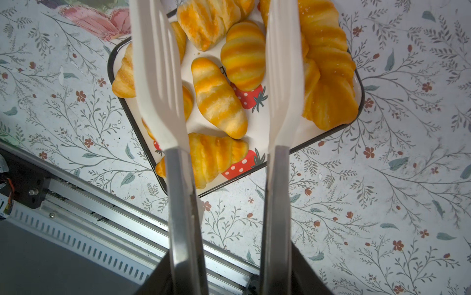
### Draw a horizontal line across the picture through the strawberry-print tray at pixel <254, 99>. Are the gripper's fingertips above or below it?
Below

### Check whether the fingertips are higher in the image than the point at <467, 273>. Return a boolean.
True

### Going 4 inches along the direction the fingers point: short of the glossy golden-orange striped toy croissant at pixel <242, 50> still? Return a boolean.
True

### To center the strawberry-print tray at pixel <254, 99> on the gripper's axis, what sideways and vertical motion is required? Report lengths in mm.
37 right, then 25 up

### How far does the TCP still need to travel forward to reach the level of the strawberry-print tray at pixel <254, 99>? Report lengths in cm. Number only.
21.2

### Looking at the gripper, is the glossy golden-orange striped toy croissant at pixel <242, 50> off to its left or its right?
right

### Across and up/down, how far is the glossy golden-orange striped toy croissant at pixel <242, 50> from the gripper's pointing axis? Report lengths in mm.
15 right, then 92 up

